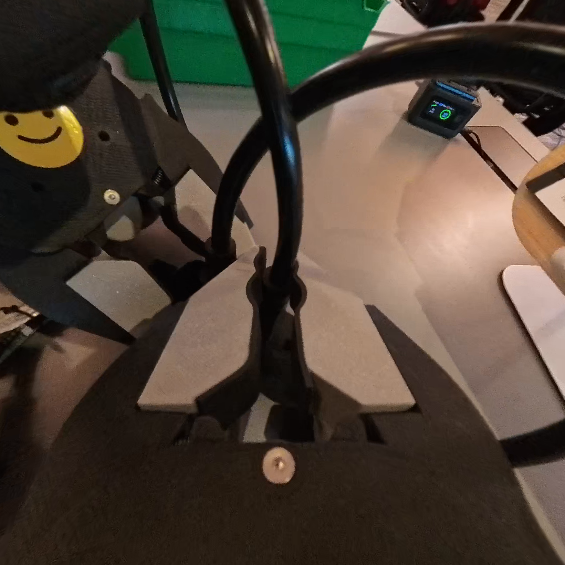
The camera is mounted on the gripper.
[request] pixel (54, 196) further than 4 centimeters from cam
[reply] yes
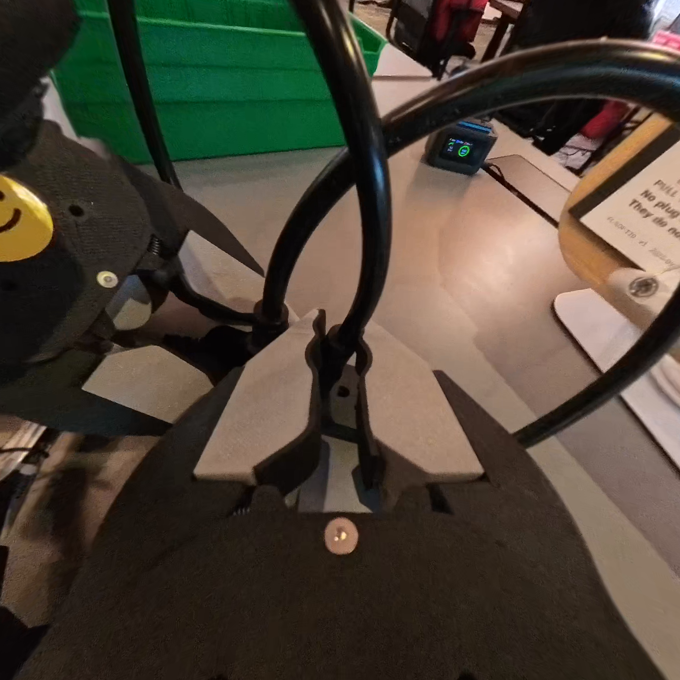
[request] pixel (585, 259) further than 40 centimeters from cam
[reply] no
